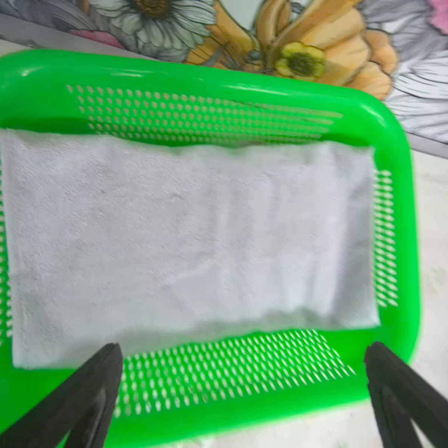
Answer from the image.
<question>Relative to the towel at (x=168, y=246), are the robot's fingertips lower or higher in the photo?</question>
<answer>In the photo, the robot's fingertips appear lower than the towel at (x=168, y=246).</answer>
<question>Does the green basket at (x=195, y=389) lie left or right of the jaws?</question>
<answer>To grasp the green basket at (x=195, y=389), the jaws have to slide left.</answer>
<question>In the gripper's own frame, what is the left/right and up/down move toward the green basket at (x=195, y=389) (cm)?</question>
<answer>The alignment correction needed for the green basket at (x=195, y=389) in gripper coordinates is 4 cm to the left and 13 cm down.</answer>
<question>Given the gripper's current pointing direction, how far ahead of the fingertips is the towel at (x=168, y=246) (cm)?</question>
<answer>Depth-wise, along the approach, the towel at (x=168, y=246) lies in front of the fingers by 14 cm.</answer>
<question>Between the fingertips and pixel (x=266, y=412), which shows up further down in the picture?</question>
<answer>Pixel (x=266, y=412) is further down in the picture.</answer>
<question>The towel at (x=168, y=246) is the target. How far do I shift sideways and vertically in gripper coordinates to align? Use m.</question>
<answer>In the gripper's frame, pointing the fingers straight at the towel at (x=168, y=246) calls for a shift of 0.07 m to the left and 0.04 m down.</answer>
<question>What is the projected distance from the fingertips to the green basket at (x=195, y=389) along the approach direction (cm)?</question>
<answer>Measured along the approach axis, the fingertips are short of the green basket at (x=195, y=389) by 7 cm.</answer>
